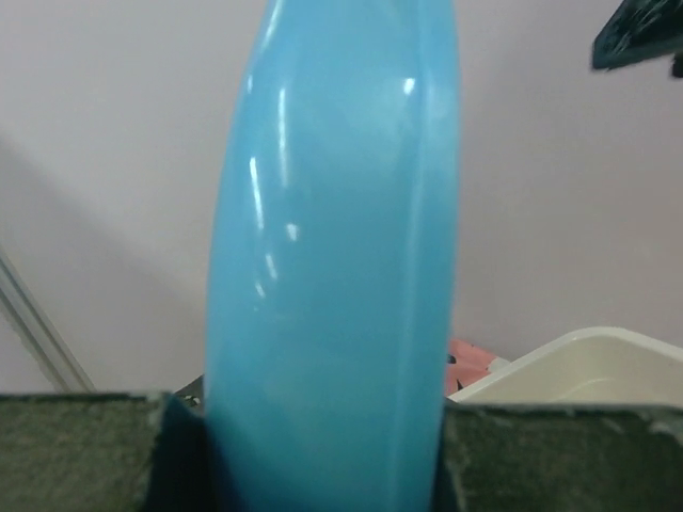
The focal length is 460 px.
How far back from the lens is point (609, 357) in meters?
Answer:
0.436
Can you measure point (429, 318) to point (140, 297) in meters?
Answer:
0.630
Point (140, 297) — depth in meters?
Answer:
0.614
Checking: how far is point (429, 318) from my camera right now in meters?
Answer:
0.056
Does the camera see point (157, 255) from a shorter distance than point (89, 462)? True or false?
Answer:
false
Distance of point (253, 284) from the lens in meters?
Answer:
0.057
